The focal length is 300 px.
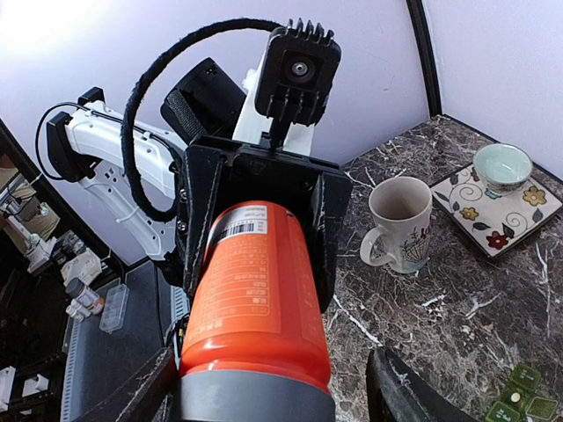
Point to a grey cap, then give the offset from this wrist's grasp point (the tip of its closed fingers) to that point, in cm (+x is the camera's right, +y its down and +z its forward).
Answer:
(254, 408), offset (-0.5, -0.4, -3.0)

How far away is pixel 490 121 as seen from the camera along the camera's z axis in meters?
0.588

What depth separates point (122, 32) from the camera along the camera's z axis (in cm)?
47.7

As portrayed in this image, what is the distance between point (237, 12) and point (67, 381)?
3.075 feet

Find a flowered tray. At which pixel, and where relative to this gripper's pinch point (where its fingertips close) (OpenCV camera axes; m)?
(528, 206), offset (0.463, -0.062, 0.318)

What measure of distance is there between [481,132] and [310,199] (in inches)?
28.40

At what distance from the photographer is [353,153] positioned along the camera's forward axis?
77.9 cm

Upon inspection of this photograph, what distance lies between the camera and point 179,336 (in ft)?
1.771

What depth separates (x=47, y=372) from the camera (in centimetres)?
57.9

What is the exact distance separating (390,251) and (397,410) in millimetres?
387

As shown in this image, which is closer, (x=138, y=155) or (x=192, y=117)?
(x=192, y=117)

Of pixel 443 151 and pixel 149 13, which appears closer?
pixel 149 13

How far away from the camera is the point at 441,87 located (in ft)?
2.319

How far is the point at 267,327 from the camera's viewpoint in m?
0.083

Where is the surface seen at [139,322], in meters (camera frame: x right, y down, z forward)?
(-0.303, 0.250, 0.606)

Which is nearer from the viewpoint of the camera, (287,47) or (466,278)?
(287,47)

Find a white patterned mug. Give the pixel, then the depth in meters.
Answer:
(401, 224), 0.369 meters

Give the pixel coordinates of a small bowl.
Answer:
(501,167)

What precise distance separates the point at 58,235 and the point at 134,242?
0.735m

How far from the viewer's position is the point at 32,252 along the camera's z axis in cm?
100.7

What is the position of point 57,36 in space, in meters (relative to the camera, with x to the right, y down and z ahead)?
(-0.438, -0.356, 0.430)
